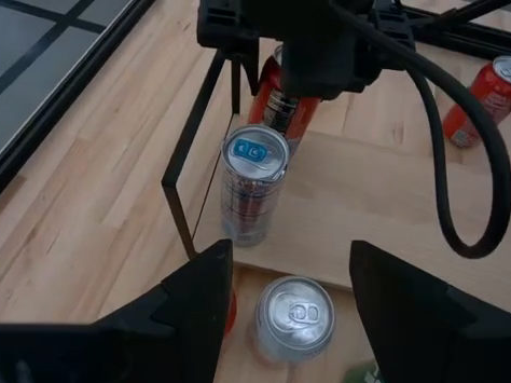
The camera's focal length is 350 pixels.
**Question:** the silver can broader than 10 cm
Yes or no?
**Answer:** no

